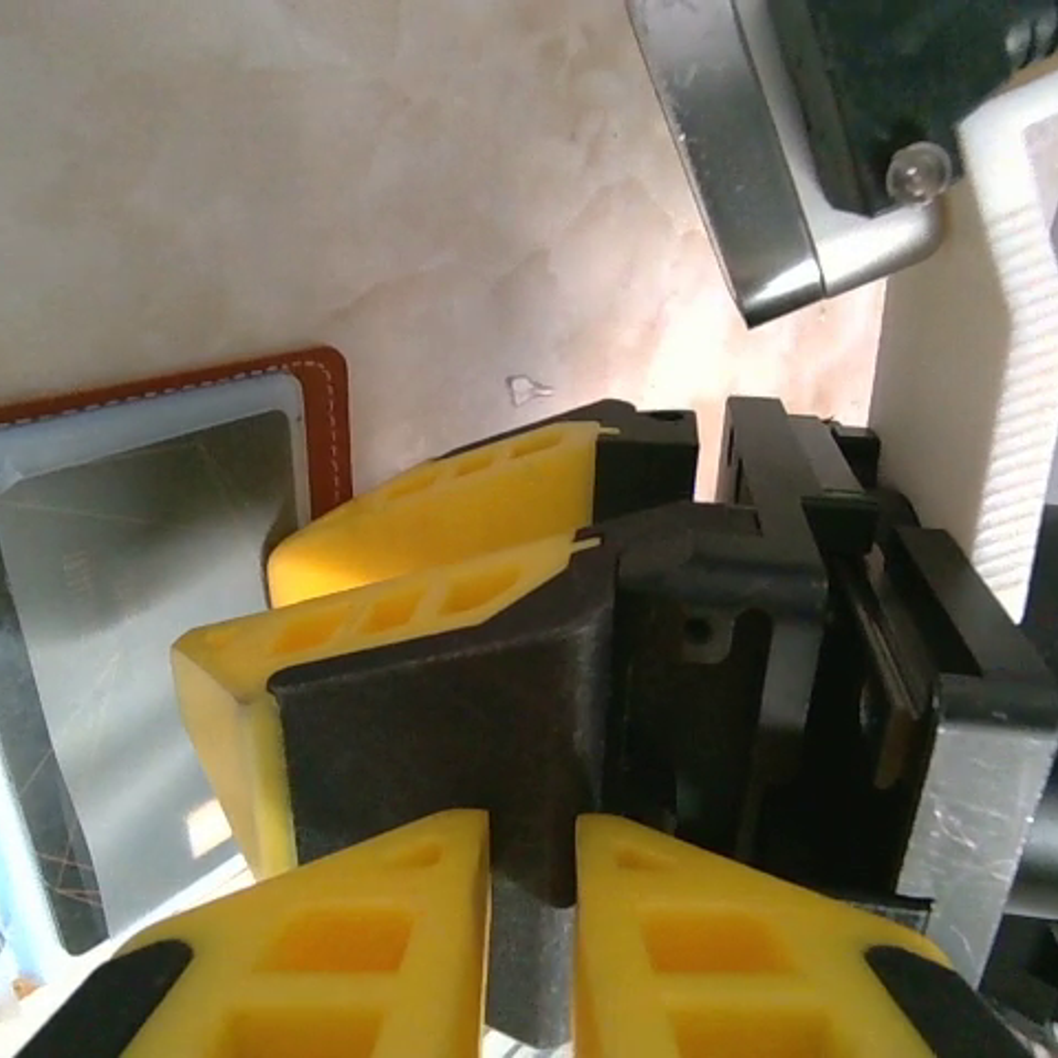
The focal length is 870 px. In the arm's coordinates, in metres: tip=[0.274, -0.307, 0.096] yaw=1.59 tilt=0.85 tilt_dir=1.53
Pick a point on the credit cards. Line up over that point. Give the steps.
Credit cards: at (139, 640)
Where the gripper would land: (526, 852)
Gap right in the picture ~ -0.006 m
Gap up in the picture ~ -0.004 m
Picture right, in the arm's axes = (cos(yaw), sin(yaw)) = (cos(1.59), sin(1.59)) = (-0.019, 1.000)
Picture up, in the arm's axes = (-sin(yaw), cos(yaw)) = (-1.000, -0.019)
Move = gap right * picture right + gap up * picture up = -0.006 * (-0.019, 1.000) + (-0.004) * (-1.000, -0.019) = (0.004, -0.006) m
New position = tip + move = (0.274, -0.307) + (0.004, -0.006) = (0.278, -0.313) m
Length of the move = sqrt(0.004**2 + (-0.006)**2) = 0.007 m
Lined up before moving (within 0.02 m)? 0.007 < 0.02, so yes
